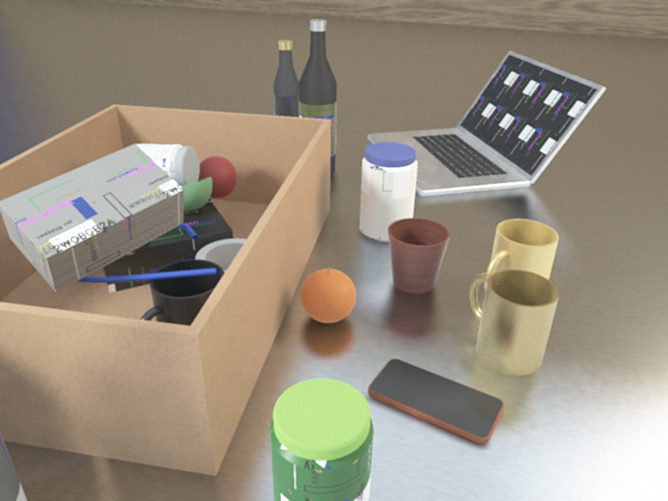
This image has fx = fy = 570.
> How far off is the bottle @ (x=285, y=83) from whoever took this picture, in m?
1.29 m.
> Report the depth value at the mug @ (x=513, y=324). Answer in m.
0.64 m.
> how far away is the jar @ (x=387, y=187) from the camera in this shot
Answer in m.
0.90 m.
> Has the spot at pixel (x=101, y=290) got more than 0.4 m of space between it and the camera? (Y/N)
Y.
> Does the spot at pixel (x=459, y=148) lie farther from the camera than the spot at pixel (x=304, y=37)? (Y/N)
N.
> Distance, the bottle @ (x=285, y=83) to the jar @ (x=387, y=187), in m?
0.52 m.
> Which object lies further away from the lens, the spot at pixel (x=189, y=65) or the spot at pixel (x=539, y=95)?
The spot at pixel (x=189, y=65).
